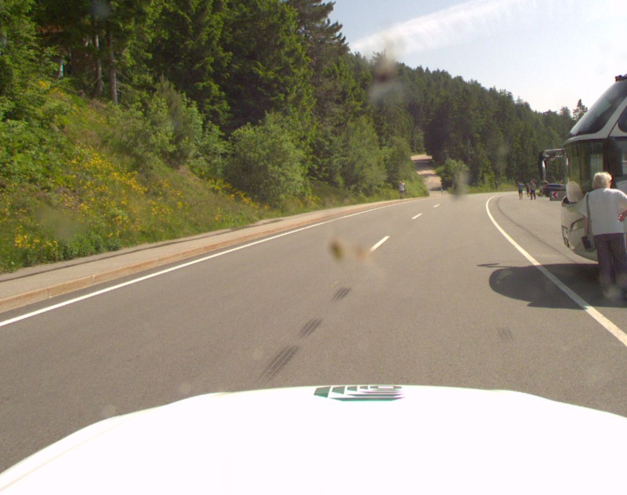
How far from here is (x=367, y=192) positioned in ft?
165

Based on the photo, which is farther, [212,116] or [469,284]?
[212,116]

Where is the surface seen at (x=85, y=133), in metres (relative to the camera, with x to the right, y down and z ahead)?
(-7.39, -3.73, 17.80)

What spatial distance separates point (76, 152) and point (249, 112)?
18376 millimetres

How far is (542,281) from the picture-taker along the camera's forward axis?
8181 millimetres

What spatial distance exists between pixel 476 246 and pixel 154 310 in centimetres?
834

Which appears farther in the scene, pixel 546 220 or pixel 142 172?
pixel 546 220

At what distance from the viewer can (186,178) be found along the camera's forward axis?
23.2 metres

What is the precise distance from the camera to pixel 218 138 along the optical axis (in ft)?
91.4

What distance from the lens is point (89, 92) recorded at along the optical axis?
2691cm

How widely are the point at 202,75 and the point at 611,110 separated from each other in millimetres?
26949

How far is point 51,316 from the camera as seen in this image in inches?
272

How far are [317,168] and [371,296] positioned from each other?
36094mm

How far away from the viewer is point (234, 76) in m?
34.1

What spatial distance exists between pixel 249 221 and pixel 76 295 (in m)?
14.0

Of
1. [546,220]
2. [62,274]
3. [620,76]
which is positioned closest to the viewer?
[620,76]

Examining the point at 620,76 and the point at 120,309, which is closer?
the point at 120,309

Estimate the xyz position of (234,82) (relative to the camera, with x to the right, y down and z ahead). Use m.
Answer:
(-4.94, -10.45, 33.77)

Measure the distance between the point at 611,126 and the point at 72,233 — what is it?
11.2 metres

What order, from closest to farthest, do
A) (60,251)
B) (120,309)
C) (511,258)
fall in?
(120,309) < (511,258) < (60,251)

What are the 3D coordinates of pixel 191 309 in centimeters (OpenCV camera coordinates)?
(-149, 72, 692)

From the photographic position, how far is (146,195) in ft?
59.6

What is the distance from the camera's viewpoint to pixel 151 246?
14.2m
